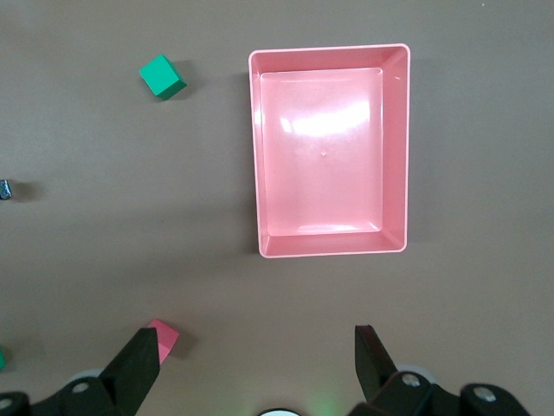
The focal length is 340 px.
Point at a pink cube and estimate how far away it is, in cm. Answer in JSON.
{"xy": [168, 335], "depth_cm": 65.2}
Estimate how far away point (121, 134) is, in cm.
60.8
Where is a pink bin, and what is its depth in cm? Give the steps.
Location: (331, 106)
Endpoints: (328, 48), (338, 253)
Size in the image = sqrt((338 - 328)^2 + (253 - 48)^2) = 205 px
Real size: about 32.4 cm
Distance = focal length * real size / size in the image = 340 * 32.4 / 205 = 53.7 cm
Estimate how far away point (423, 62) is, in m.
0.582
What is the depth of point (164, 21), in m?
0.573
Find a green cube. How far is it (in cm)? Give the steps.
Location: (164, 80)
Endpoints: (150, 87), (175, 68)
Size in the image = sqrt((175 - 150)^2 + (87 - 68)^2) = 31 px
Real size: about 5.2 cm
Distance = focal length * real size / size in the image = 340 * 5.2 / 31 = 57.0 cm
